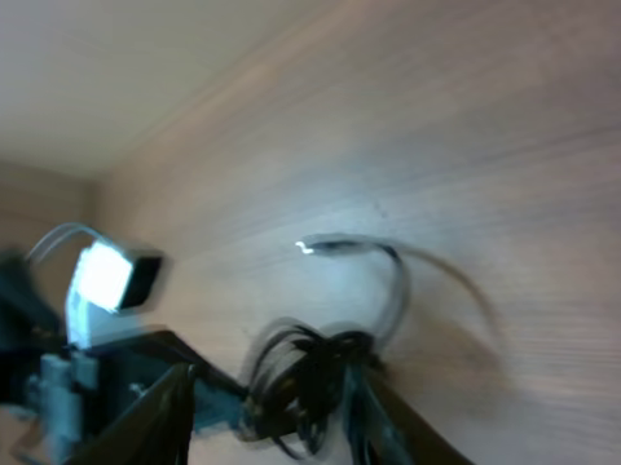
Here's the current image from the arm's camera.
- depth of pixel <123, 103> relative to pixel <584, 420>, how much more
Roughly is fine.
- Looks like 39 cm.
- depth of pixel <356, 35> relative to pixel <506, 262>, how much more
Roughly is fine.
- Looks like 15 cm.
- depth of pixel <236, 249> relative to pixel <606, 142>, how much more
Roughly is fine.
- Looks like 26 cm.
